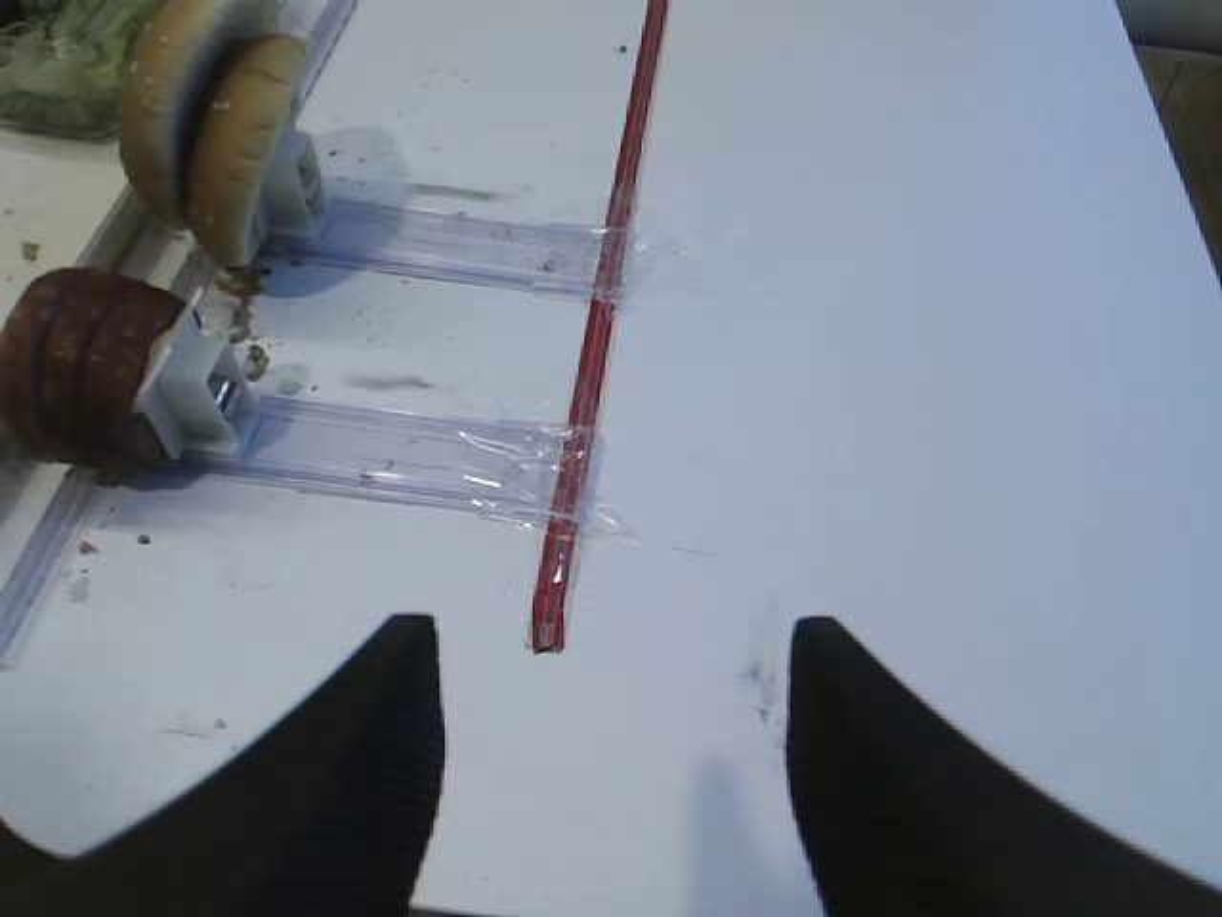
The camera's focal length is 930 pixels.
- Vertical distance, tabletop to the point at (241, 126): 7.9 cm.
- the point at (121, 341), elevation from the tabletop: 5.6 cm.
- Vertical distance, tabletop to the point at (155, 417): 3.7 cm.
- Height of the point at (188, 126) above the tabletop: 7.7 cm.
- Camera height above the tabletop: 28.4 cm.
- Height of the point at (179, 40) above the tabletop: 10.2 cm.
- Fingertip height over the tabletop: 16.8 cm.
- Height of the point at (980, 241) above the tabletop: 0.0 cm.
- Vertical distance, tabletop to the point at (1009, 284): 0.0 cm.
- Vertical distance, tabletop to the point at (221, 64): 8.7 cm.
